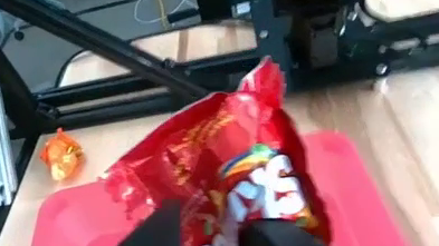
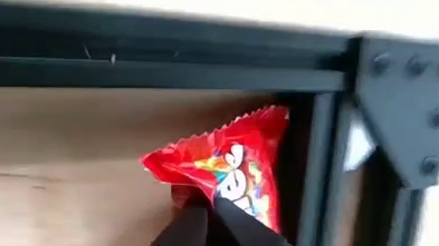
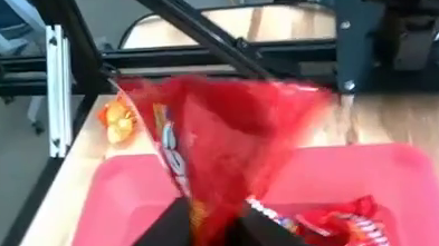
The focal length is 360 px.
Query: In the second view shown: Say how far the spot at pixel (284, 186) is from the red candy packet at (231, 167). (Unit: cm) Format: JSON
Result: {"estimate_cm": 3.7}
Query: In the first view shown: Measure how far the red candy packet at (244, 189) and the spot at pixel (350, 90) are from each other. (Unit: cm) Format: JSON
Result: {"estimate_cm": 34.8}
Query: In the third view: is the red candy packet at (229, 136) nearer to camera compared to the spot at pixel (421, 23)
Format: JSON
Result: {"estimate": true}
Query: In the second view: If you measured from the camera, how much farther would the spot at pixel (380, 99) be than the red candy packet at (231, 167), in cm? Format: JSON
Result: {"estimate_cm": 3.5}
